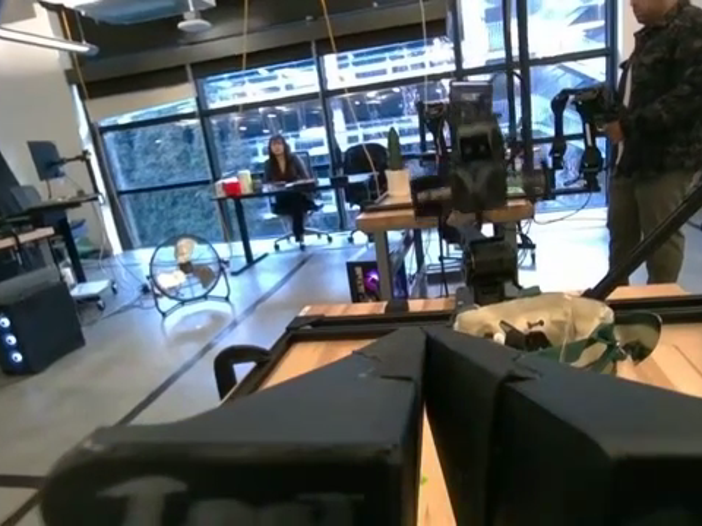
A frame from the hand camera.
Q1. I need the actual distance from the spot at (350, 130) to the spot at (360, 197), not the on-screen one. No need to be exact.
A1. 0.8 m

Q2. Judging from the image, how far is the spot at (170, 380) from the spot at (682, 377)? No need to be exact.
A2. 2.7 m

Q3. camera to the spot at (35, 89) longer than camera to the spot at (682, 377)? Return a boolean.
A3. True

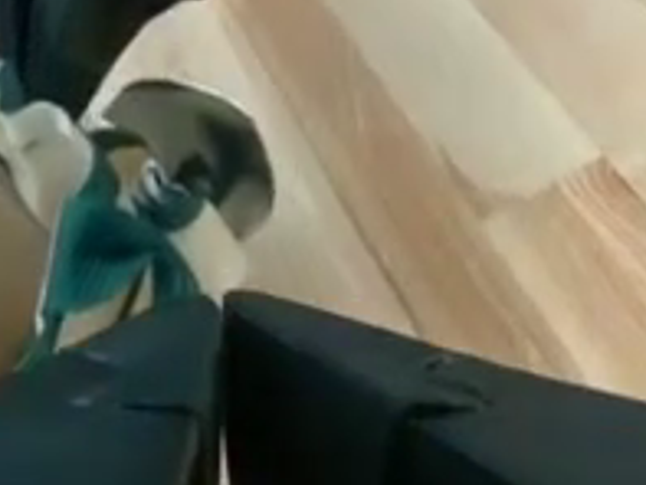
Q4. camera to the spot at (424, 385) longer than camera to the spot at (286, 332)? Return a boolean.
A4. False

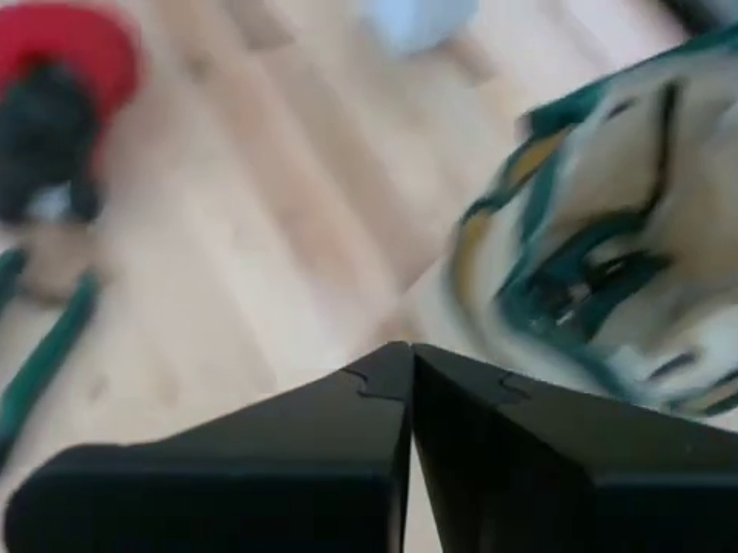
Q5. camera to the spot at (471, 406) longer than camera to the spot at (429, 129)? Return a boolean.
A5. False

